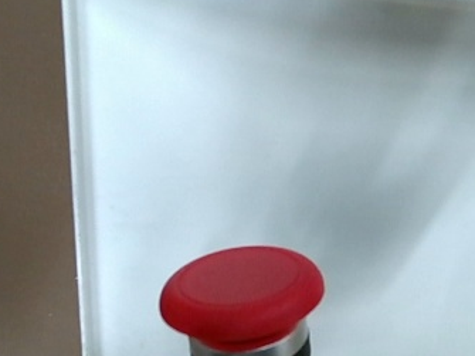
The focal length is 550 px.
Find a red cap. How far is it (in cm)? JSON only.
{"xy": [236, 298], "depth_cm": 13.0}
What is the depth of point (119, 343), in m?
0.217
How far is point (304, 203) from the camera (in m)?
0.207
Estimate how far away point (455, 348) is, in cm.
24.0
